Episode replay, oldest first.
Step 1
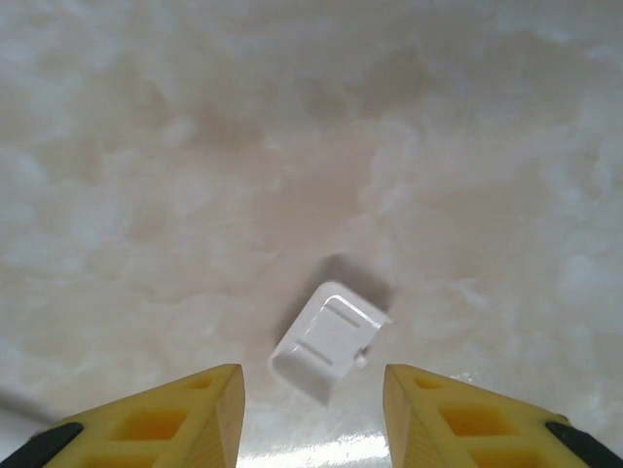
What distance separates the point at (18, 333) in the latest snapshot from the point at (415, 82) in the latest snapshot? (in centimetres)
about 24.1 centimeters
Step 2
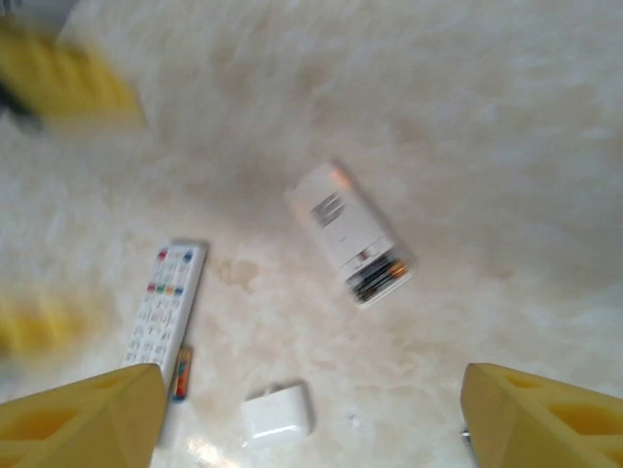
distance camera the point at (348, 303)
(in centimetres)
about 30.8 centimeters
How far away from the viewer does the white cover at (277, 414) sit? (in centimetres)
about 29.3 centimeters
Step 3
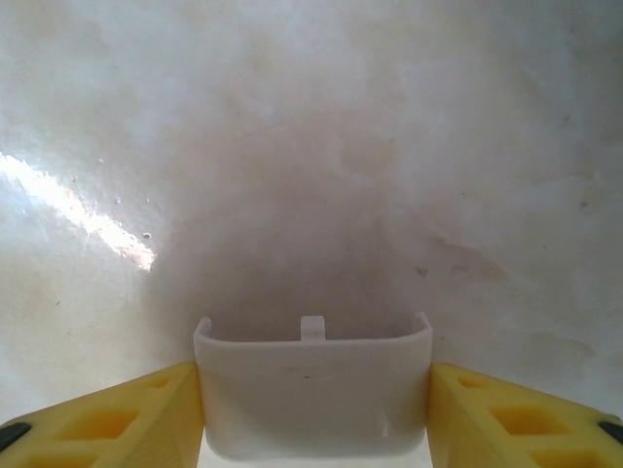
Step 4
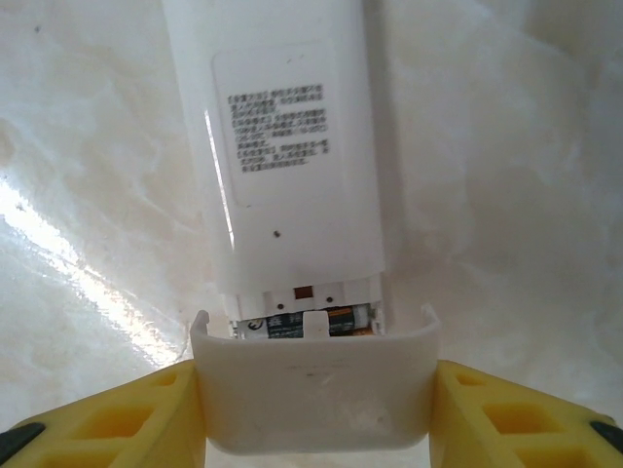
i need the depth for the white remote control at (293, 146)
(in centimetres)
about 10.7 centimeters
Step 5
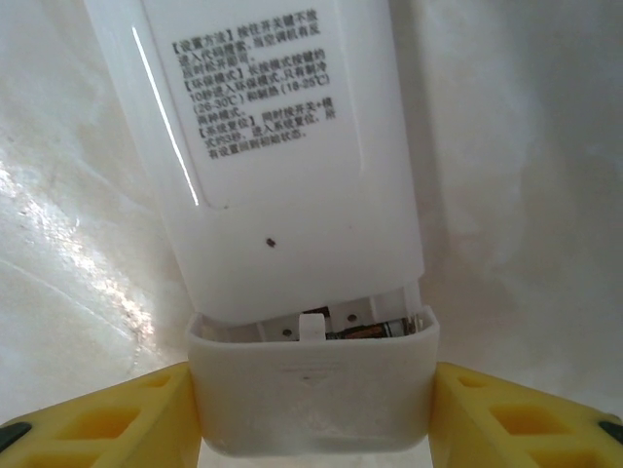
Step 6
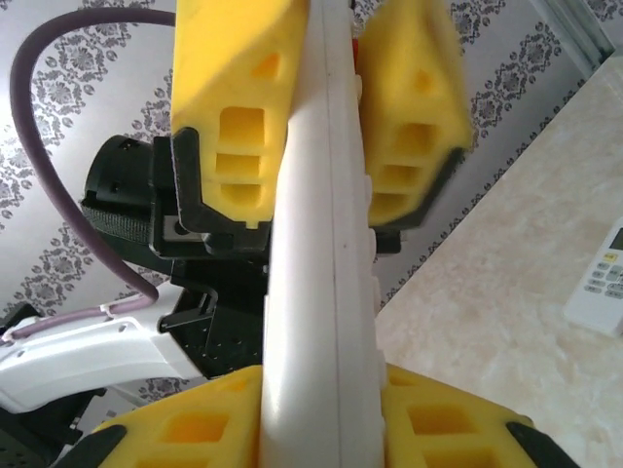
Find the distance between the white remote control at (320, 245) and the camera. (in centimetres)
about 7.4 centimeters
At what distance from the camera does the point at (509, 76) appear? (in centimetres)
about 65.1 centimeters
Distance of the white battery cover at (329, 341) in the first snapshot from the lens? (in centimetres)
about 18.9 centimeters
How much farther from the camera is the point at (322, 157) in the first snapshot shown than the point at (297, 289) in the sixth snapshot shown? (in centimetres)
10.9 centimeters
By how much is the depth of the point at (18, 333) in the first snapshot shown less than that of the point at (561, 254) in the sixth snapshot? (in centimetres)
25.3 centimeters
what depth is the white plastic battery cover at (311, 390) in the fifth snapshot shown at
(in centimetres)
about 8.2 centimeters
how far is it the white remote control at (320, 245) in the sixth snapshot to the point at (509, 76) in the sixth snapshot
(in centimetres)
about 72.4 centimeters
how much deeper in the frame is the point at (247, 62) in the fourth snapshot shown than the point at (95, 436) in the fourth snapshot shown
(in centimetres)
about 3.2 centimeters
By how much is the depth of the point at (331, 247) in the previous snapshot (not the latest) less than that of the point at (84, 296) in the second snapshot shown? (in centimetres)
32.4 centimeters
